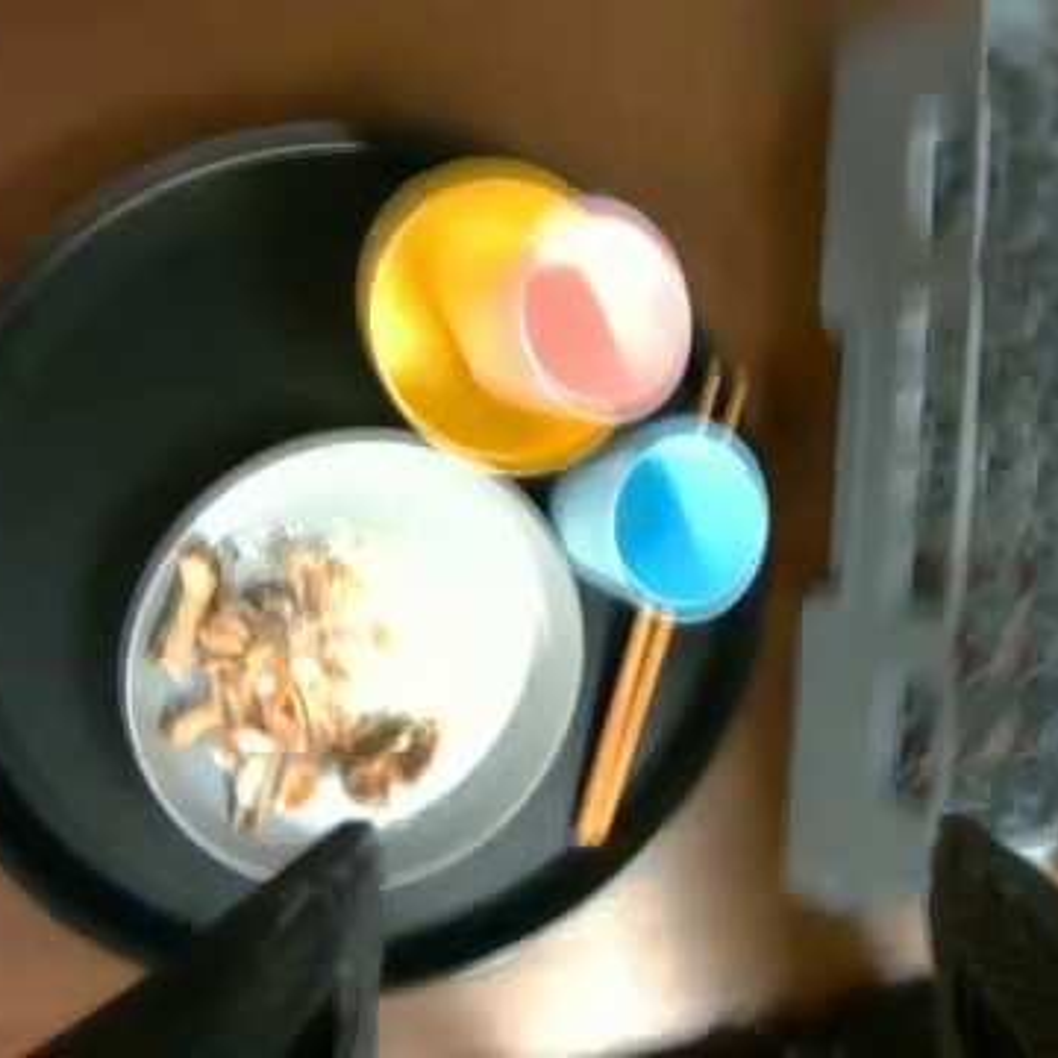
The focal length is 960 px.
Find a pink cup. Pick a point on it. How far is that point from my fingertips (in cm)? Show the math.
Where the fingertips would meet: pixel (655, 869), depth ≈ 9.5 cm
Pink cup: pixel (580, 339), depth ≈ 35.9 cm
Ahead = object depth - fingertip depth = 35.9 - 9.5 = 26.4 cm
Right of the fingertips ≈ -3.1 cm
Down from the fingertips ≈ -10.6 cm
Straight-line distance = √(ahead² + right² + down²) = √(26.4² + (-3.1)² + (-10.6)²) = 28.6 cm
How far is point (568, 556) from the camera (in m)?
0.445
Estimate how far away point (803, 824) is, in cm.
52.8
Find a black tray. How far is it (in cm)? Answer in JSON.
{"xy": [163, 354], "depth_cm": 36.1}
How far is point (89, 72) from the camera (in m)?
0.348
